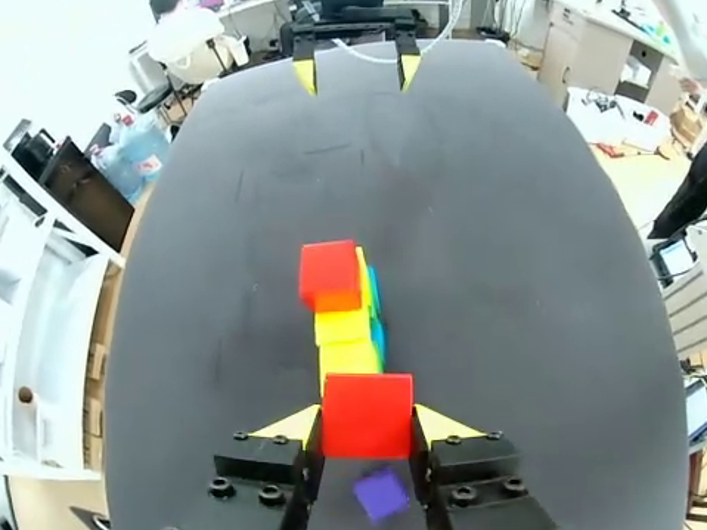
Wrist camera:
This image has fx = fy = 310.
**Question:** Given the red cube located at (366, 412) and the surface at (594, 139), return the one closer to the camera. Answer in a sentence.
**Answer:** Pretty sure it's the red cube located at (366, 412).

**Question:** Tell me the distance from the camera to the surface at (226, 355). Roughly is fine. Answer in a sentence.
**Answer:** The camera is 27 centimetres from the surface at (226, 355).

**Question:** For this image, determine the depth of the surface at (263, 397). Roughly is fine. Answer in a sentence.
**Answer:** The surface at (263, 397) sits about 25 centimetres away.

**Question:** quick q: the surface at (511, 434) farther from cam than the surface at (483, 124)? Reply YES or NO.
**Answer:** NO

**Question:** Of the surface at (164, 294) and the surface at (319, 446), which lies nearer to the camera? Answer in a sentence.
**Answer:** The surface at (319, 446) is in front.

